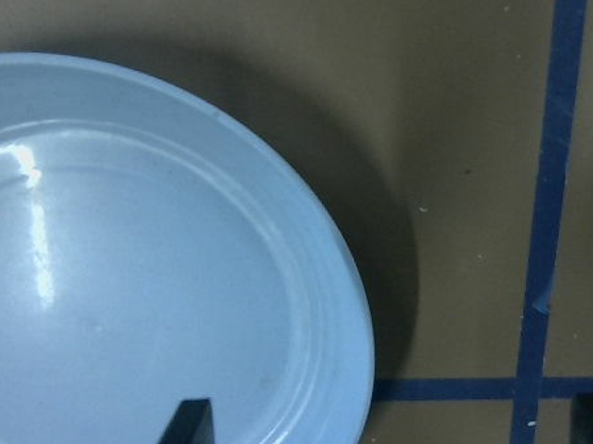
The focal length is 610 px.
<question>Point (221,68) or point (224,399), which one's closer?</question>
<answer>Point (221,68) is closer.</answer>
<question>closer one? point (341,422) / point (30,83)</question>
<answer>I'd say point (30,83).</answer>
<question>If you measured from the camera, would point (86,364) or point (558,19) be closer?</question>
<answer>Point (558,19), it seems.</answer>
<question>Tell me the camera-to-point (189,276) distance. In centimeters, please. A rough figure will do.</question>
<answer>Roughly 22 cm from the viewpoint.</answer>
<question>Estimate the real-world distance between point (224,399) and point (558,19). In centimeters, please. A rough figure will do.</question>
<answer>Roughly 18 cm in a straight line.</answer>
